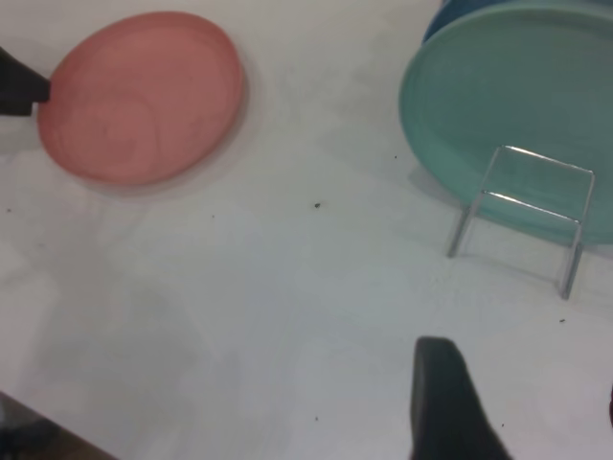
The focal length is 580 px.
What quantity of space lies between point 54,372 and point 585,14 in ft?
1.449

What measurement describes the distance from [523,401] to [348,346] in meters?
0.126

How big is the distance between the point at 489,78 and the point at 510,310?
0.170 m

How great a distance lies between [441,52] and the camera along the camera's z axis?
0.357 metres

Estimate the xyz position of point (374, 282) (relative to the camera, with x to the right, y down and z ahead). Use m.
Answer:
(0.058, 0.037, 0.457)

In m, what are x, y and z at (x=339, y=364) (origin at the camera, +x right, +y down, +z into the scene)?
(0.028, 0.097, 0.433)

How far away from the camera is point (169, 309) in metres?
0.478

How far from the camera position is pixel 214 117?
21.87 inches

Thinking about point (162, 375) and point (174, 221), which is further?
point (174, 221)

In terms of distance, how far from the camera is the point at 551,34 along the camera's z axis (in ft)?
1.042

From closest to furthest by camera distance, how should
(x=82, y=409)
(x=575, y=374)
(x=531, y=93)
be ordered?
1. (x=531, y=93)
2. (x=575, y=374)
3. (x=82, y=409)

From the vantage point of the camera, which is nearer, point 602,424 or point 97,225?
point 602,424

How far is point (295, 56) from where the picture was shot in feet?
1.894

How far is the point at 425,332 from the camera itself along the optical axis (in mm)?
433

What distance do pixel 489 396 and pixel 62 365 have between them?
0.329m

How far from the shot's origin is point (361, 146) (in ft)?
1.695

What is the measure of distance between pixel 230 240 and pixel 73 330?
0.148 metres

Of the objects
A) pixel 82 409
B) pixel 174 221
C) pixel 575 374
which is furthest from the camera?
pixel 174 221

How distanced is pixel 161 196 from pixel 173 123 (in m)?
0.080

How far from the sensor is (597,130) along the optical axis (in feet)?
1.210

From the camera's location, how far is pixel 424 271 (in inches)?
17.88

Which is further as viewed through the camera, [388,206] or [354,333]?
[388,206]

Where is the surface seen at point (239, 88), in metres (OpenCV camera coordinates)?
(-0.059, -0.140, 0.558)
